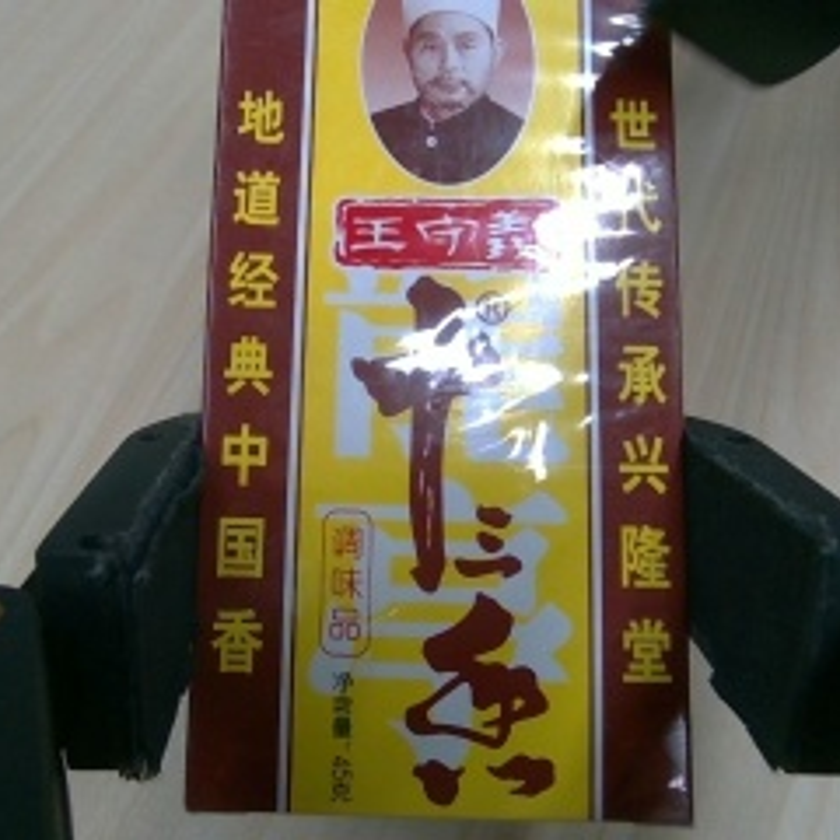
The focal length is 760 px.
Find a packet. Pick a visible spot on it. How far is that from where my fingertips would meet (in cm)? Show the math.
Where the fingertips would meet: pixel (432, 470), depth ≈ 11.4 cm
Packet: pixel (442, 663), depth ≈ 7.9 cm
Ahead = object depth - fingertip depth = 7.9 - 11.4 = -3.5 cm
Right of the fingertips ≈ -0.2 cm
Down from the fingertips ≈ 1.8 cm
Distance = √(ahead² + right² + down²) = √((-3.5)² + (-0.2)² + 1.8²) = 3.9 cm
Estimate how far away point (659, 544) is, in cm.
8.0
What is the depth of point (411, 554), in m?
0.08
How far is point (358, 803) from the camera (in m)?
0.08
